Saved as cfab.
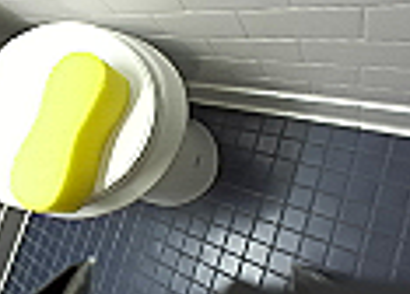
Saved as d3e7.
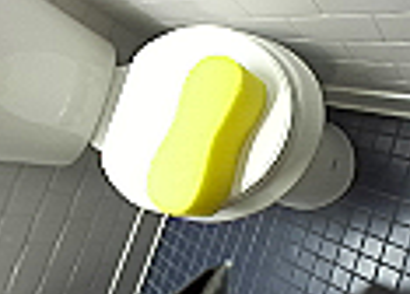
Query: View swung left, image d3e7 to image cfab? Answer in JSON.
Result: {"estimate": "no"}
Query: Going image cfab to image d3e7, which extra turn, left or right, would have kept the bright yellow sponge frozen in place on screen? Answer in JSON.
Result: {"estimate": "right"}
